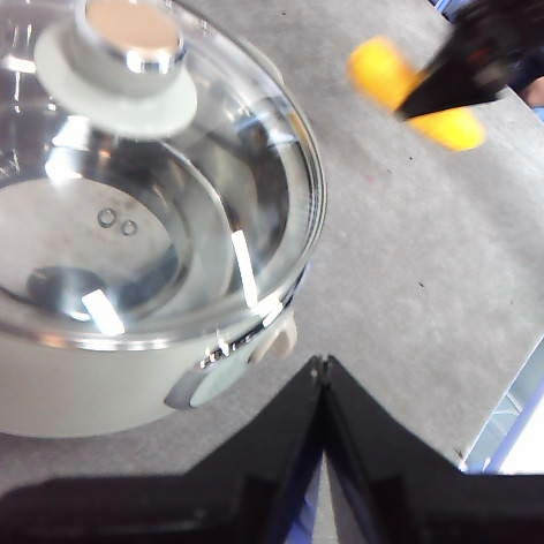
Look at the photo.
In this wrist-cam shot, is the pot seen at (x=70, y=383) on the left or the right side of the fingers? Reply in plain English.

Left, as far as I can tell.

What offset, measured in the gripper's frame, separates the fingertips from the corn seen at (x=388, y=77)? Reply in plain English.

That's 2.1 inches to the right, 2.7 inches up and 12.8 inches forward.

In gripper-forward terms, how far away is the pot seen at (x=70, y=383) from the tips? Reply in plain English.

Close to 3.1 inches.

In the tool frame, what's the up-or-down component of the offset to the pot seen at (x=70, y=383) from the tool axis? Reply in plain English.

The pot seen at (x=70, y=383) is 2.1 inches down.

